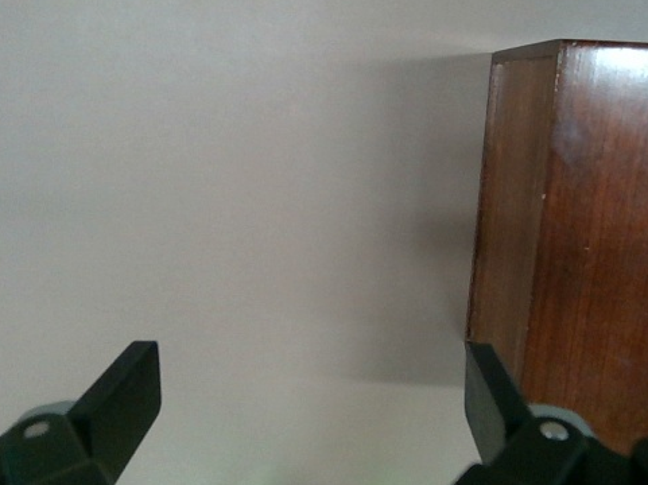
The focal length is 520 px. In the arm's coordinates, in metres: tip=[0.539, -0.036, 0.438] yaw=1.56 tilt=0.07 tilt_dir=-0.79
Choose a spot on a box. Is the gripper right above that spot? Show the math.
Box: at (623, 249)
Going straight down, the gripper lands at: (356, 174)
Gap right in the image ~ 0.206 m
Gap up in the image ~ -0.030 m
Image right, in the arm's axes = (cos(yaw), sin(yaw)) = (cos(1.56), sin(1.56)) = (0.011, 1.000)
Image up, in the arm's axes = (-sin(yaw), cos(yaw)) = (-1.000, 0.011)
Move = gap right * image right + gap up * image up = 0.206 * (0.011, 1.000) + (-0.030) * (-1.000, 0.011) = (0.032, 0.206) m
Goal = tip + move = (0.539, -0.036) + (0.032, 0.206) = (0.571, 0.170) m
Length of the move = sqrt(0.032**2 + 0.206**2) = 0.208 m
Lined up (within 0.02 m)? 0.208 >= 0.02, so no
